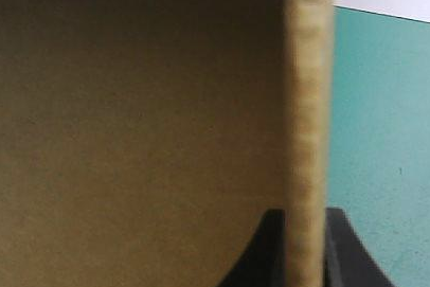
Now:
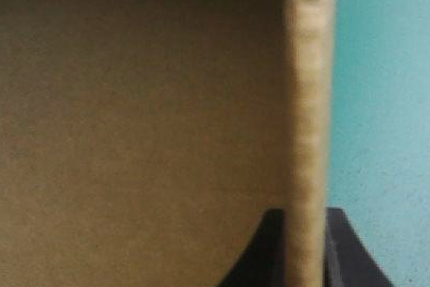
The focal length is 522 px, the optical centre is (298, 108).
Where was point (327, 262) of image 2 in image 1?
on the gripper
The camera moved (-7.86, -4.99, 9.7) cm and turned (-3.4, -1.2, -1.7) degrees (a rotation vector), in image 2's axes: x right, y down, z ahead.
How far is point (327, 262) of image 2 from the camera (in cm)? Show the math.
Match in image 1: it moves with the camera, so can't triangulate
Estimated depth ≈ 9.4 cm
